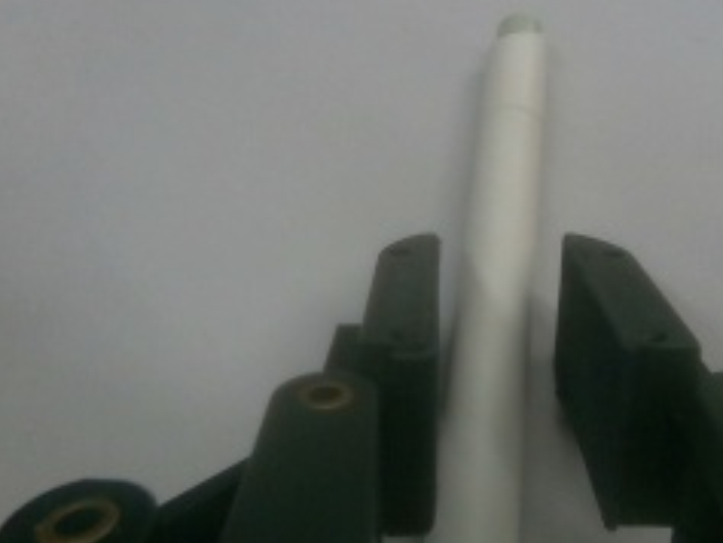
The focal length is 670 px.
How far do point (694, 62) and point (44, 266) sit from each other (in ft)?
0.464

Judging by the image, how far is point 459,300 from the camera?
0.112 metres

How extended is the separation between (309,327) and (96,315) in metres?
0.039

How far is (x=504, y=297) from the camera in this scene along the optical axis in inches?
4.08

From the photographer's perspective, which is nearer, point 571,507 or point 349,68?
point 571,507

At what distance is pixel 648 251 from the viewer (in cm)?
11.7

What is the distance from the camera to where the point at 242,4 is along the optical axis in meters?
0.166

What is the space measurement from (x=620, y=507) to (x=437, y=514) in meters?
0.028

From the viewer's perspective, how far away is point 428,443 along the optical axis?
2.85 inches

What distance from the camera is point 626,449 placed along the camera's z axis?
0.224ft

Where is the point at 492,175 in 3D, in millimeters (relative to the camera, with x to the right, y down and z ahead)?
(24, -18, 119)

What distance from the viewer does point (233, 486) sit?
68 millimetres

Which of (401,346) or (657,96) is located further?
(657,96)

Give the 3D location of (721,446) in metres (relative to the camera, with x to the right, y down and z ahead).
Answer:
(0.033, 0.016, 0.058)

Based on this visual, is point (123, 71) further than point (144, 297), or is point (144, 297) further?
point (123, 71)

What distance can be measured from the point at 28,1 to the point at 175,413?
0.122m

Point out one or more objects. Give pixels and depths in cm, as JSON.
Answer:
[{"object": "white pen", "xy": [495, 257], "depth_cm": 10.9}]

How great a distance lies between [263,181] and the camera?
0.449ft
